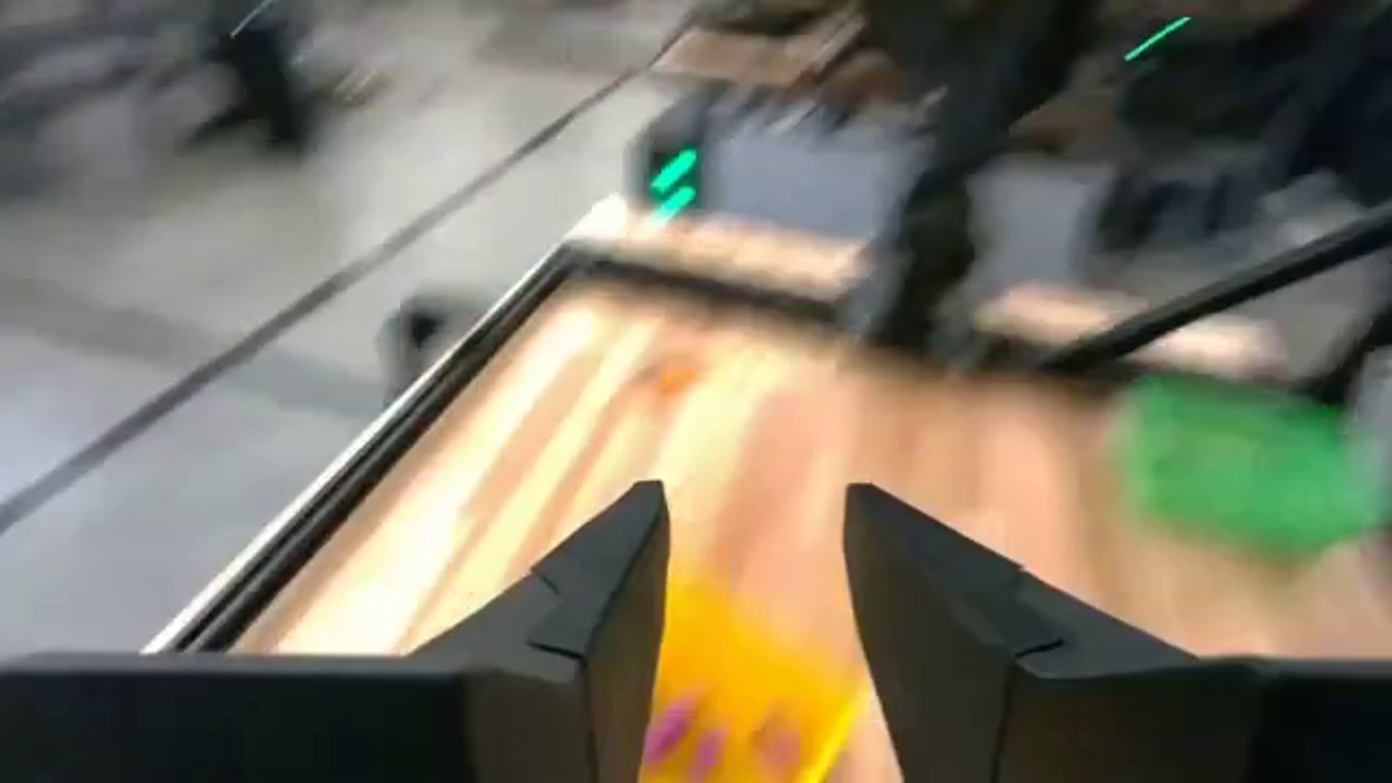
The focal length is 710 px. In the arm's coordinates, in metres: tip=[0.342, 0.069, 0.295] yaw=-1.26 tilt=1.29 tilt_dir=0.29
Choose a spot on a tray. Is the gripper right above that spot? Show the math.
Tray: pixel (751, 662)
Spot straight below the gripper: below the image
Error right in the image ≈ 0.030 m
Error up in the image ≈ 0.152 m
Image right, in the arm's axes = (cos(yaw), sin(yaw)) = (cos(-1.26), sin(-1.26)) = (0.306, -0.952)
Image up, in the arm's axes = (-sin(yaw), cos(yaw)) = (0.952, 0.306)
Move = error right * image right + error up * image up = 0.030 * (0.306, -0.952) + 0.152 * (0.952, 0.306) = (0.154, 0.018) m
Goal = tip + move = (0.342, 0.069) + (0.154, 0.018) = (0.496, 0.087) m
Distance to move = sqrt(0.154^2 + 0.018^2) = 0.155 m
Lined up (within 0.02 m)? 0.155 >= 0.02, so no
